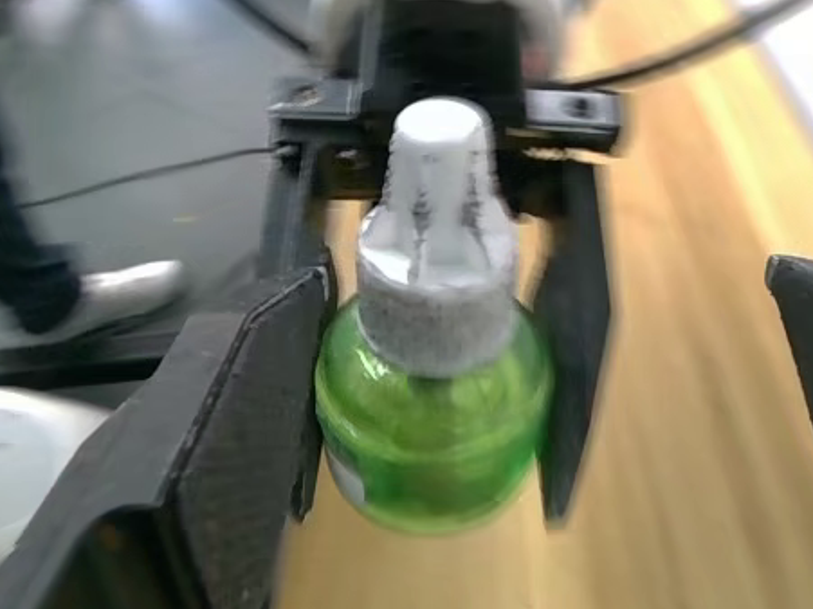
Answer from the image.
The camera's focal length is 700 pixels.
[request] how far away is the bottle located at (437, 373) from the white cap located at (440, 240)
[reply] ~2.2 cm
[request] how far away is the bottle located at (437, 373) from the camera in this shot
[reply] ~10.7 cm
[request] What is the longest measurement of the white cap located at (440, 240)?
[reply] ~4.2 cm
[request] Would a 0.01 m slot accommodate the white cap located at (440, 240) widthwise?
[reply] No
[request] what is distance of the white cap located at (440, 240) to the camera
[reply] ~10.0 cm
